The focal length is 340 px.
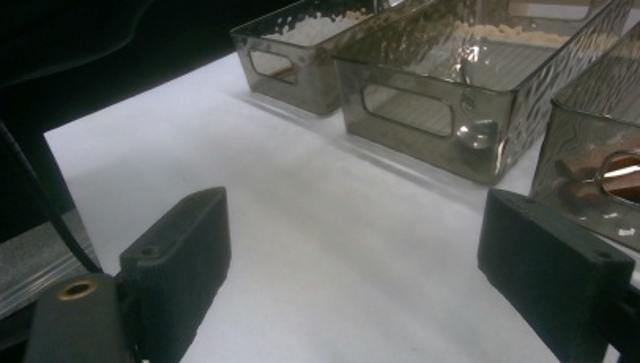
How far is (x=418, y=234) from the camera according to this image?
9.04 inches

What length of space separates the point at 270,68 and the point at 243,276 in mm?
249

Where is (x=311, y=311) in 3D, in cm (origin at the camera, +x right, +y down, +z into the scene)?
(-0.5, 7.6, 20.1)

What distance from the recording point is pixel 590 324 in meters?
0.07

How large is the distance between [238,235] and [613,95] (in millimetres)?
308

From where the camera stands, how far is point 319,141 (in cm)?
33.5

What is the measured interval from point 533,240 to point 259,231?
0.21 m

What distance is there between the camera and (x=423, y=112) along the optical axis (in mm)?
336

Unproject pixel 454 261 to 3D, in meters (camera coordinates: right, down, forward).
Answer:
(0.083, 0.049, 0.209)

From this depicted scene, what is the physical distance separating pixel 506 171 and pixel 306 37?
0.35 meters

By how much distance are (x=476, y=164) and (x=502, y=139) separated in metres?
0.03

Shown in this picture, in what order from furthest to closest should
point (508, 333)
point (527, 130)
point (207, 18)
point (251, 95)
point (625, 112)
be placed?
1. point (207, 18)
2. point (251, 95)
3. point (625, 112)
4. point (527, 130)
5. point (508, 333)

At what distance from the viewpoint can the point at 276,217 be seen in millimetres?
266

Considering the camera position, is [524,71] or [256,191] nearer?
[256,191]

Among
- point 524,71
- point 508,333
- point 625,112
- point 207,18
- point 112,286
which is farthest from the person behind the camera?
point 207,18

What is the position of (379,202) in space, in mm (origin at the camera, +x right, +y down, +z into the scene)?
(45, 16, 258)

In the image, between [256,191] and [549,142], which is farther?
[256,191]

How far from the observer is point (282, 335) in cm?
19.3

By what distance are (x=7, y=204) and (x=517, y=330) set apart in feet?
5.41

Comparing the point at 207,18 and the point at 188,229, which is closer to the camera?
the point at 188,229

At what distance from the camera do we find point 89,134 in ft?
1.45

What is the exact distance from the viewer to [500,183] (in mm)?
250

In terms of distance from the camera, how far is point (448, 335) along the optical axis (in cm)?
17.7
